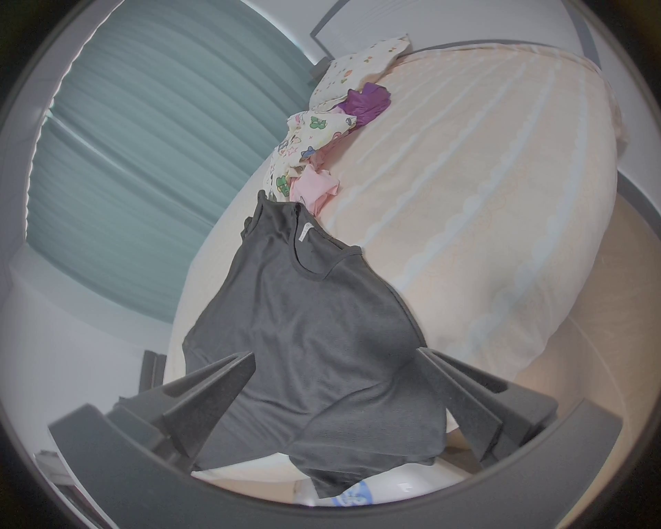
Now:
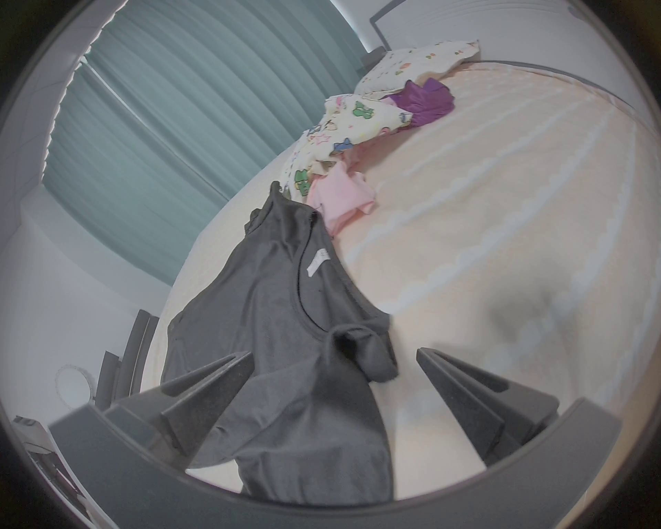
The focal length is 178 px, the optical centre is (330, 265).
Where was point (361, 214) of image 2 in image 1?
[331, 196]
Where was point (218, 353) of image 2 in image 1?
[240, 334]
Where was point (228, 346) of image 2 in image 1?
[248, 324]
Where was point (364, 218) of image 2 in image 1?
[334, 198]
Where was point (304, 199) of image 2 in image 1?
[287, 198]
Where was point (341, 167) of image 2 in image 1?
[310, 167]
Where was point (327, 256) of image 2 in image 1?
[312, 225]
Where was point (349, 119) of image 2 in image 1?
[309, 132]
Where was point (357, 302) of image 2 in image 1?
[339, 246]
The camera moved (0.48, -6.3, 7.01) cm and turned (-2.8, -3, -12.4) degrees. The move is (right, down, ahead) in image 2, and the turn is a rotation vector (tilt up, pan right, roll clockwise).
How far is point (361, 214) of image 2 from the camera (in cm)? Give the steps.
Same point in image 1: (331, 196)
Lens distortion: small
With the camera's turn undone = (331, 196) rotated by (2.8, 3, 12.4) degrees = (356, 188)
Parallax in y = 188 − 214 = -26 px
Pixels from centre = 188 − 265 = -77 px
Depth = (focal length × move down − pixels from centre × move ahead) ÷ parallax = (178 × (-6.3) − (-77) × 7.01) ÷ (-26) = (-1121.4 − (-539.77)) ÷ (-26) = -581.63 ÷ (-26) = 22.4 cm
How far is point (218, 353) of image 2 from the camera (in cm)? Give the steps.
Same point in image 1: (240, 334)
Lens distortion: too large to triangulate
Depth by eye ≈ 23.2 cm
